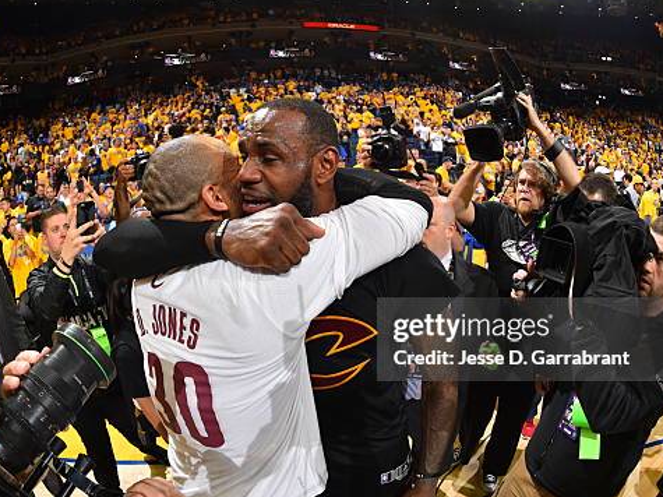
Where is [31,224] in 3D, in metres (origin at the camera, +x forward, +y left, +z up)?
(8.07, 3.52, 0.29)

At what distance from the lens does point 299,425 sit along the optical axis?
5.75ft

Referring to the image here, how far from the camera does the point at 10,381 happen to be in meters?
1.36

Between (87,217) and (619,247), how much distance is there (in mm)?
3420

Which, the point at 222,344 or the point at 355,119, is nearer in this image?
the point at 222,344

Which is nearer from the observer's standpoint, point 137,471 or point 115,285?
point 115,285

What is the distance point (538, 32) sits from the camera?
37.5 metres

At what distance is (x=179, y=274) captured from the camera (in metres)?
1.61

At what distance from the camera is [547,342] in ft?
10.9

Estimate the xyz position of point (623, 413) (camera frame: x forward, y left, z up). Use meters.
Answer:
(2.23, -0.91, -0.52)

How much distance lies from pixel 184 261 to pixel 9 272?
20.1 ft

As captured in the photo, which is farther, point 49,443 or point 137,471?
point 137,471

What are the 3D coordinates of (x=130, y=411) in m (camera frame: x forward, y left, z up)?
(3.96, 1.15, -0.93)

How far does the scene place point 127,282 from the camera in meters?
2.83

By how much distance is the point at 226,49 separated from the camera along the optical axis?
31679 mm

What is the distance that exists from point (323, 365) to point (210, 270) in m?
0.49

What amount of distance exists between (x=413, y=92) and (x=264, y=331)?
2905 cm

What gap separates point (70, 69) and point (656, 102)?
28.7 m

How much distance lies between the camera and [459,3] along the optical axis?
36240 millimetres

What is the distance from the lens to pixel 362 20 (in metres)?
34.2

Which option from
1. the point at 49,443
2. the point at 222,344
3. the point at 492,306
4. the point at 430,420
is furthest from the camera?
the point at 492,306

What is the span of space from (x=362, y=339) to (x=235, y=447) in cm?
45

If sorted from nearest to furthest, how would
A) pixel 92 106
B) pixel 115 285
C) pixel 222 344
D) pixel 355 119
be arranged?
pixel 222 344 < pixel 115 285 < pixel 355 119 < pixel 92 106
